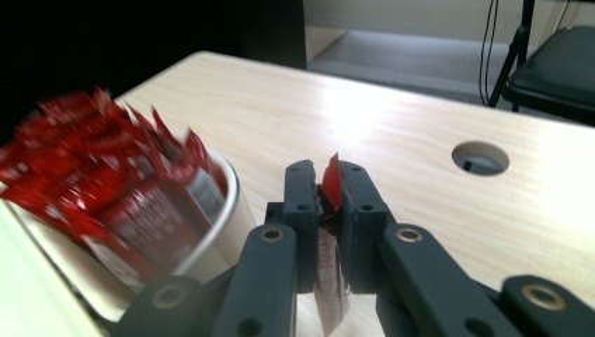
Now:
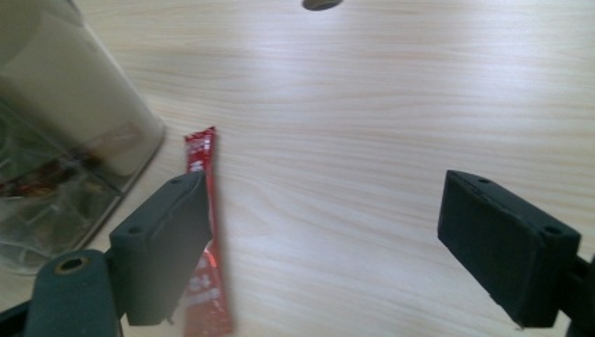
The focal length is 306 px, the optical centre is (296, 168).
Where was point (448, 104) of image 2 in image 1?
out of view
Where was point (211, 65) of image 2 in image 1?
hidden
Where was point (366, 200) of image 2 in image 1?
out of view
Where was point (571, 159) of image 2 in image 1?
out of view
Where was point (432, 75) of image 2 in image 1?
out of view
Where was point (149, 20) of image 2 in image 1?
[270, 123]
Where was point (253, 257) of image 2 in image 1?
out of view
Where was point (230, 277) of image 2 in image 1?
out of view
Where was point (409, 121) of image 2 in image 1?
out of view
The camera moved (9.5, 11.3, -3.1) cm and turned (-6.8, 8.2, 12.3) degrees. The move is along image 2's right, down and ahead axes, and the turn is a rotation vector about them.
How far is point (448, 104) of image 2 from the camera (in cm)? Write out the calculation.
In image 1: out of view, so can't triangulate
Depth by eye ~ 21.6 cm
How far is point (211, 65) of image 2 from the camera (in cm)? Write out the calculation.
In image 1: hidden, so can't triangulate
Depth by eye ~ 31.4 cm
